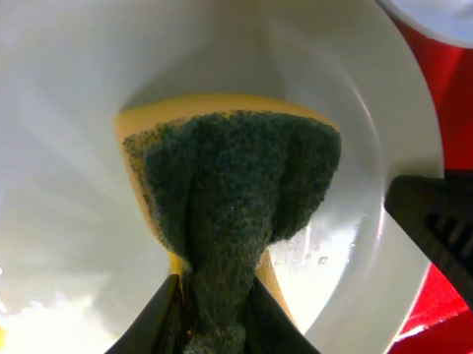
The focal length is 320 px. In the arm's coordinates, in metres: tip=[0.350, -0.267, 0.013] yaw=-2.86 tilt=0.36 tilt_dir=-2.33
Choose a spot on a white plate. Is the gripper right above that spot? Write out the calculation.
White plate: at (22, 70)
Where the gripper would land: (211, 290)
Offset right in the image ≈ -0.046 m
Offset up in the image ≈ 0.062 m
Image right, in the arm's axes = (cos(yaw), sin(yaw)) = (cos(-2.86), sin(-2.86)) = (-0.961, -0.278)
Image up, in the arm's axes = (-sin(yaw), cos(yaw)) = (0.278, -0.961)
Move = offset right × image right + offset up × image up = -0.046 × (-0.961, -0.278) + 0.062 × (0.278, -0.961) = (0.061, -0.047) m
Target = tip + move = (0.350, -0.267) + (0.061, -0.047) = (0.411, -0.314) m
Length of the move = √(0.061² + (-0.047)²) = 0.077 m
Lined up (within 0.02 m)? 0.077 ≥ 0.02, so no
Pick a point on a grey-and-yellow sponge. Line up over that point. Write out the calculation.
Grey-and-yellow sponge: at (232, 157)
Where the gripper would land: (211, 290)
Offset right in the image ≈ -0.001 m
Offset up in the image ≈ 0.044 m
Image right, in the arm's axes = (cos(yaw), sin(yaw)) = (cos(-2.86), sin(-2.86)) = (-0.961, -0.278)
Image up, in the arm's axes = (-sin(yaw), cos(yaw)) = (0.278, -0.961)
Move = offset right × image right + offset up × image up = -0.001 × (-0.961, -0.278) + 0.044 × (0.278, -0.961) = (0.013, -0.042) m
Target = tip + move = (0.350, -0.267) + (0.013, -0.042) = (0.363, -0.309) m
Length of the move = √(0.013² + (-0.042)²) = 0.044 m
Lined up before moving (within 0.02 m)? 0.044 ≥ 0.02, so no
